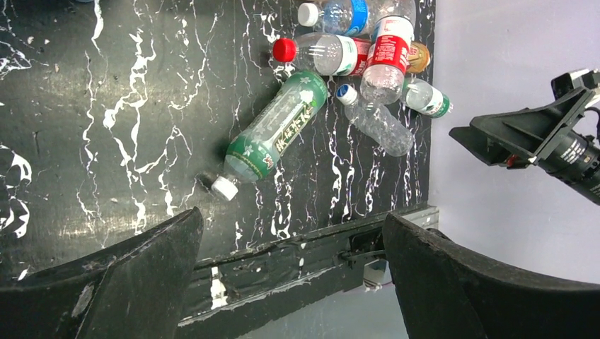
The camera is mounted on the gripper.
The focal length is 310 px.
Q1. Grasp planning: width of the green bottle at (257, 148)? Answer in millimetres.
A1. 56mm

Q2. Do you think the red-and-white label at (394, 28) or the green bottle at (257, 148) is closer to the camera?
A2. the green bottle

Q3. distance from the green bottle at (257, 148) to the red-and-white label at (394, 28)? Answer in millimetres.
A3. 292mm

